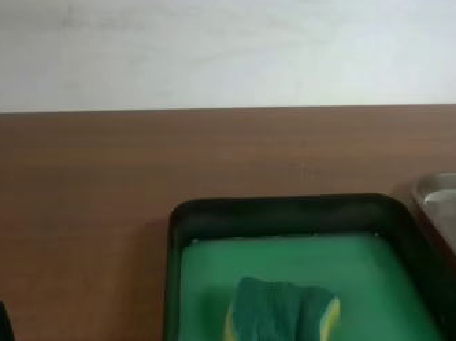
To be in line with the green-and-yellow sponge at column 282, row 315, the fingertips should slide 3.0 cm right.
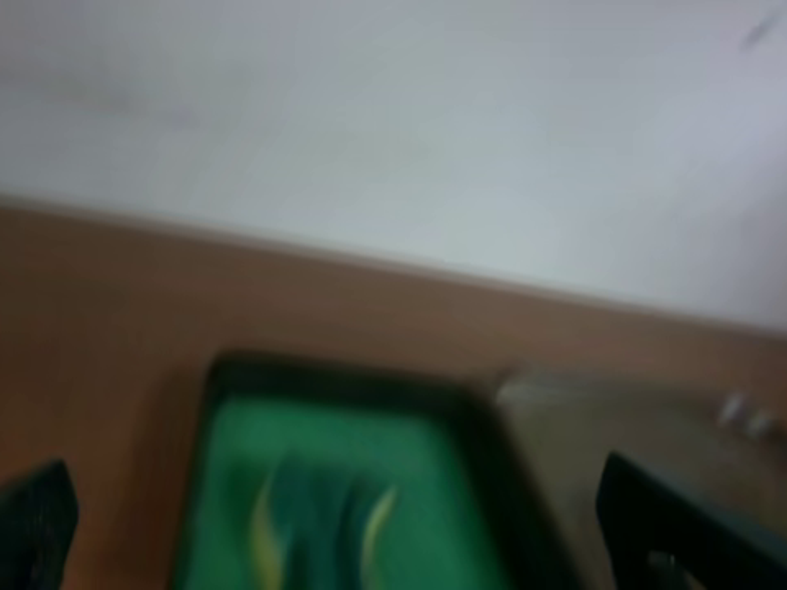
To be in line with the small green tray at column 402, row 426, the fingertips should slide 4.4 cm right.
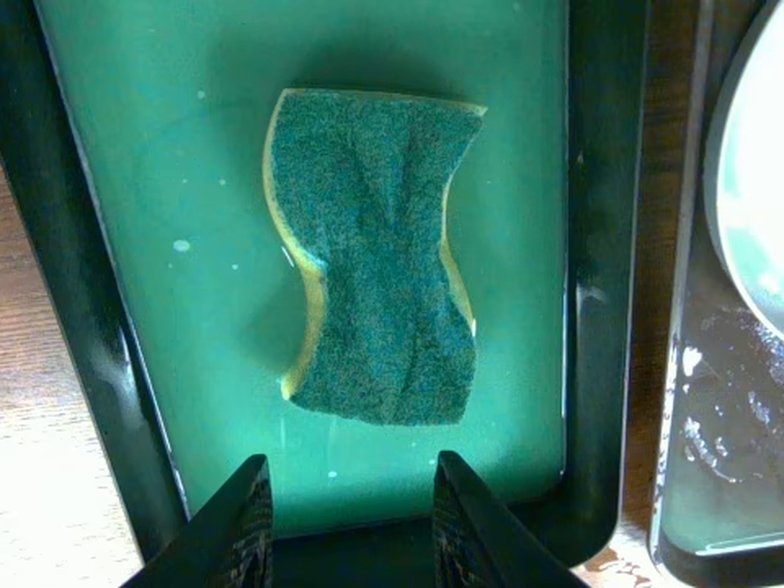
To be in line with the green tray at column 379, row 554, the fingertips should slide 1.1 cm right.
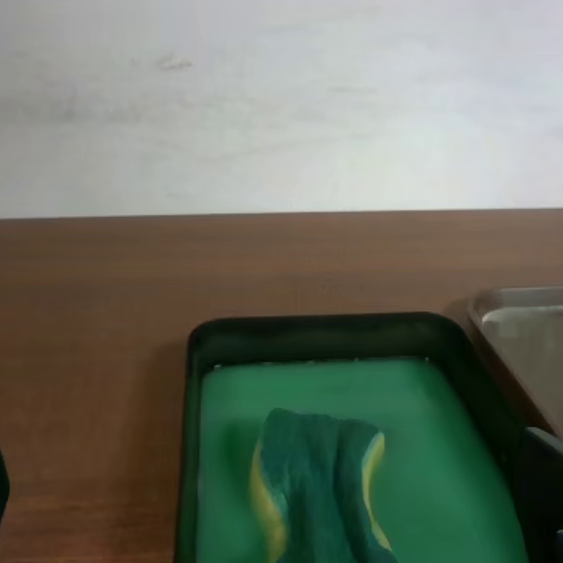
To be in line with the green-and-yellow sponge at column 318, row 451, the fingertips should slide 3.0 cm right.
